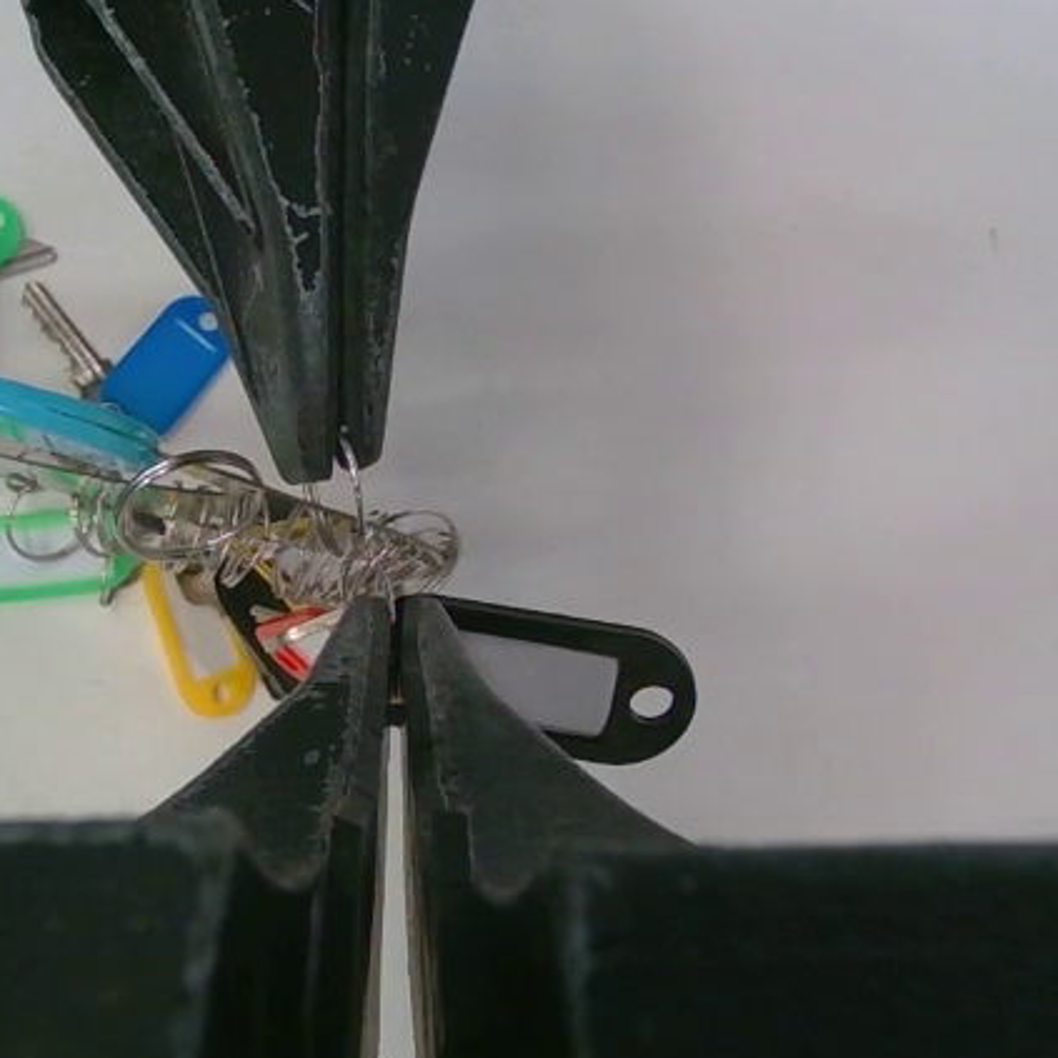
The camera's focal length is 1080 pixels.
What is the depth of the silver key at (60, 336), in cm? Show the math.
Actual size ~ 3.0 cm
Opposite edges: (26, 295), (100, 383)
Size in pixels = sqrt((100 - 26)**2 + (383 - 295)**2) = 115 px
Depth = focal length * actual size / size in pixels = 1080 * 3.0 / 115 = 28.2 cm
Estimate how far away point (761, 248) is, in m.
0.404
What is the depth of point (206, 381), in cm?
30.2
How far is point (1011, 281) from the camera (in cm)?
46.0
